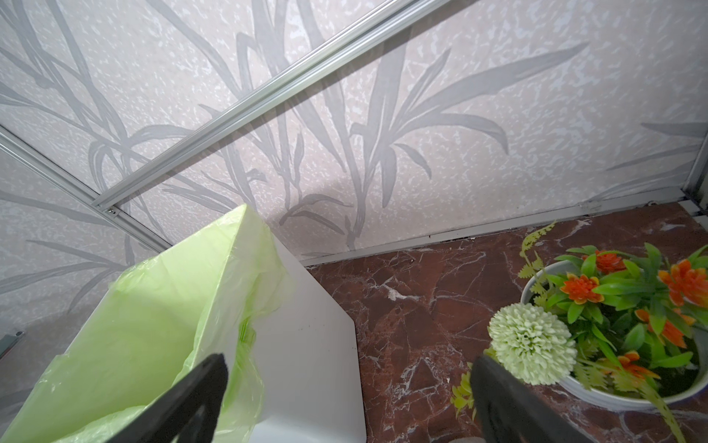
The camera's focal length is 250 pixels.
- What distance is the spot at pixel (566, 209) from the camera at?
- 44.7 centimeters.
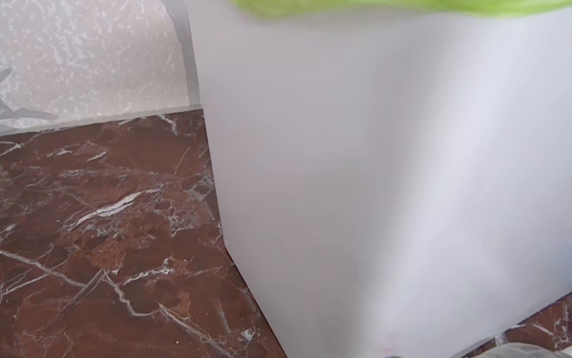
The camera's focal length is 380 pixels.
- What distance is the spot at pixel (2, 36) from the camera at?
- 47.4 centimeters.
